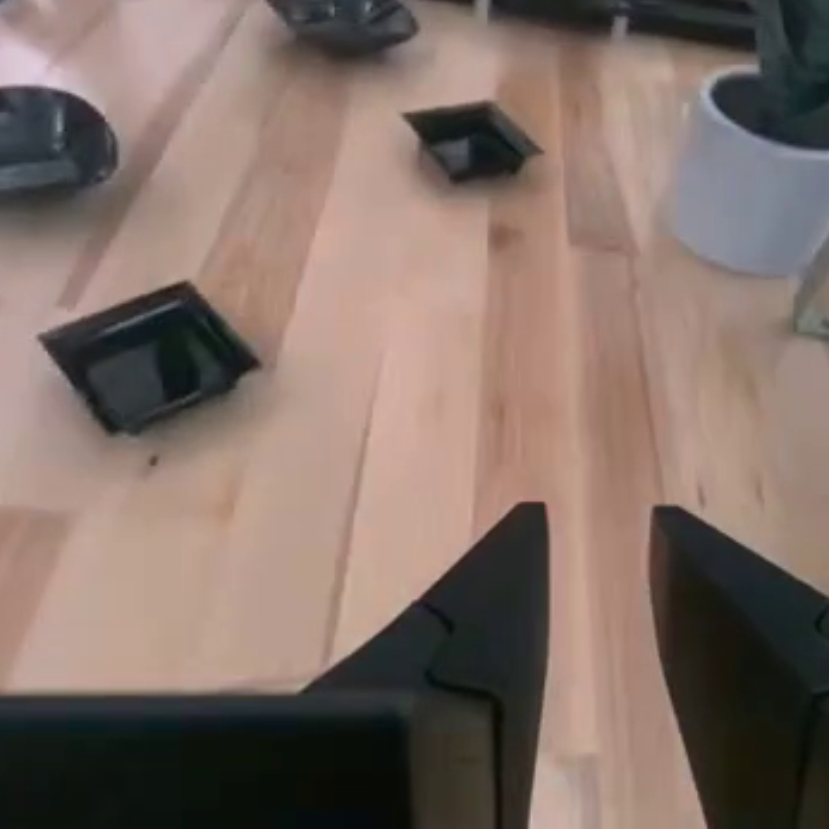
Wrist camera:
For this photo, is the small square black plate seen at (x=151, y=354) or the white pot closer to the camera?
Options: the white pot | the small square black plate
the small square black plate
is the small square black plate seen at (x=151, y=354) over 3 cm wide
Options: No | Yes
Yes
Can you estimate how far the small square black plate seen at (x=151, y=354) is from the white pot seen at (x=756, y=194)?
Options: 14 cm | 29 cm
29 cm
